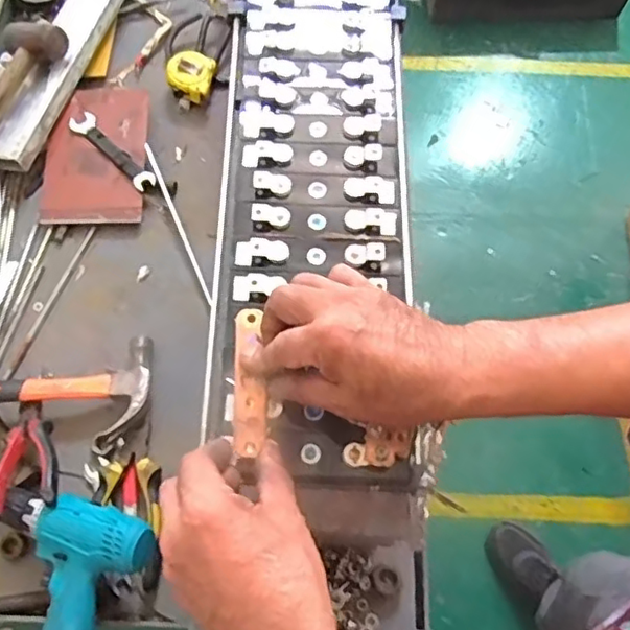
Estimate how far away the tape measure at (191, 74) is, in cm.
92.5
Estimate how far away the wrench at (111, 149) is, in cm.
87.2
